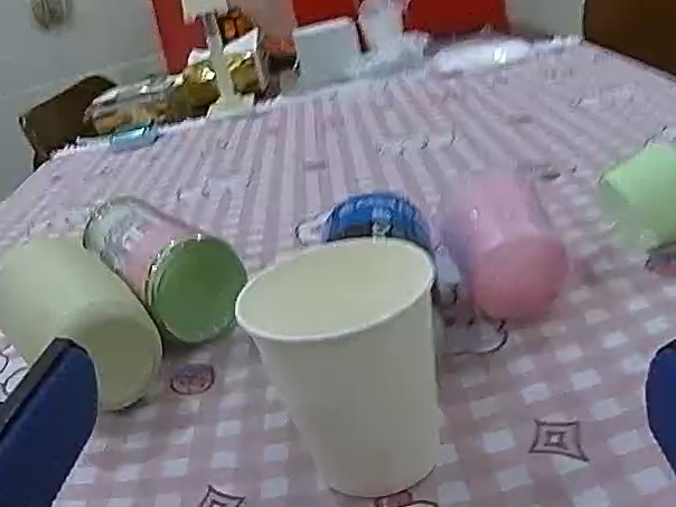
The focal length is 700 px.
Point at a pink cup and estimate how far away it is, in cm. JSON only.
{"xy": [512, 260], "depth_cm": 33.9}
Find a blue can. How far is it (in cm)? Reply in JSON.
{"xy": [374, 214], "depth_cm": 36.6}
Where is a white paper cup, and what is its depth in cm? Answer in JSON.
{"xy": [337, 320], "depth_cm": 23.2}
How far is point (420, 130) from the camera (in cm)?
74.2
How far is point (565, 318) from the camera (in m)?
0.347
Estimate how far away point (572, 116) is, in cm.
67.0
